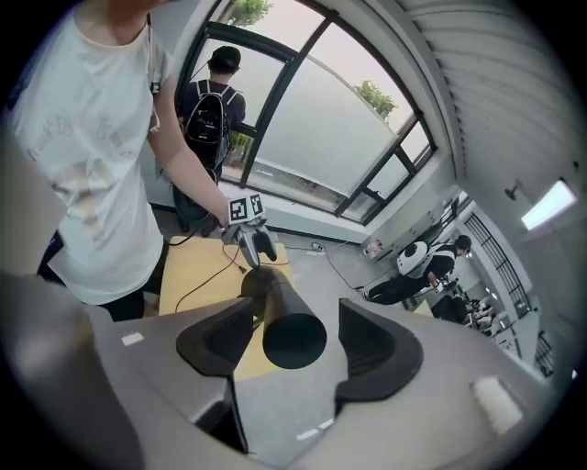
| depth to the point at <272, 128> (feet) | 4.3 |
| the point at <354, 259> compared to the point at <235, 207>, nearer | point at <235, 207> |
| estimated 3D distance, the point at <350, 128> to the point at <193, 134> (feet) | 5.5 |
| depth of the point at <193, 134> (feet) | 2.1 |
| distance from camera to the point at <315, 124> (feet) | 4.4 |
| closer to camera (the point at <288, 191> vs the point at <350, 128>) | point at <350, 128> |
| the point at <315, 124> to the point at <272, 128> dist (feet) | 1.6 |
